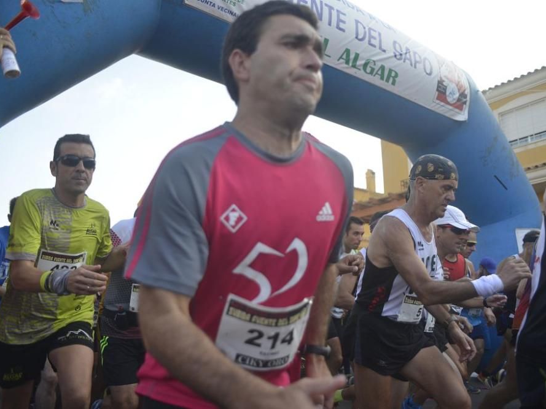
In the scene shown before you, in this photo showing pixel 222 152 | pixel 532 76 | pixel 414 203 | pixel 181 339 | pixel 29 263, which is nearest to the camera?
pixel 181 339

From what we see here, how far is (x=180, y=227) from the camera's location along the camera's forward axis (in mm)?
1167

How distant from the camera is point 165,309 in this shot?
1080 millimetres

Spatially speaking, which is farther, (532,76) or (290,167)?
(532,76)

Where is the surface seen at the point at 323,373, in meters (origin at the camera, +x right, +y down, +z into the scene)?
(0.17, 0.57, 1.61)

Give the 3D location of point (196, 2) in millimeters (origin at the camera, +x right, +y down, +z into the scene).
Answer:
(-830, -2194, 5179)

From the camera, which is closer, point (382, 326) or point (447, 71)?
point (382, 326)

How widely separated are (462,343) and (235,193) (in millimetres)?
2647

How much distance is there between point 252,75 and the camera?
4.85 feet

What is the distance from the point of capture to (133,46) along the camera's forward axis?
17.0 ft

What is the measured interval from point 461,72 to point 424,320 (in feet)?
18.8

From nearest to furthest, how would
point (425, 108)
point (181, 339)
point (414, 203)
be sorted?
point (181, 339)
point (414, 203)
point (425, 108)

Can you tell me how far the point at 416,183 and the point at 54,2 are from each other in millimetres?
3442

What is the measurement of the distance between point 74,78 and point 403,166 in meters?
15.9

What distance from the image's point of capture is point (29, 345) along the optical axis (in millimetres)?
3182

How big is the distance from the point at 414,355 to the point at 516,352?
105 cm

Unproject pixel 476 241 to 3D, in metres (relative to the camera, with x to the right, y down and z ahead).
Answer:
(3.58, 0.65, 8.28)

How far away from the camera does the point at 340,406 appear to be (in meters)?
5.60

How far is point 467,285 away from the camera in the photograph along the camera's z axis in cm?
287

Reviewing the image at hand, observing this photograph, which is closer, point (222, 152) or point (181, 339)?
point (181, 339)

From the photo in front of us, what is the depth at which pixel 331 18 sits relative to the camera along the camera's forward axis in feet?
19.9

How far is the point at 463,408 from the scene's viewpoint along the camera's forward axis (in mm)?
2961

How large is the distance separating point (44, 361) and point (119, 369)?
0.52 m
